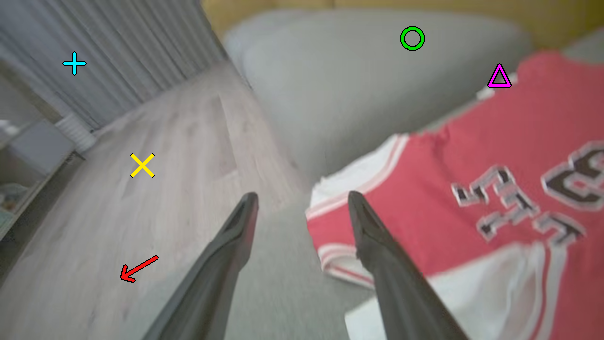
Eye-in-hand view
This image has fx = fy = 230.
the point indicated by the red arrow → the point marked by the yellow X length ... 899 mm.
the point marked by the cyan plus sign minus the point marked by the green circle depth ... 1940 mm.
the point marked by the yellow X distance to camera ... 1512 mm.
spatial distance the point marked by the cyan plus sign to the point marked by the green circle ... 3560 mm.
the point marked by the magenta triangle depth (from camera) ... 448 mm.
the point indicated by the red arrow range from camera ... 846 mm.
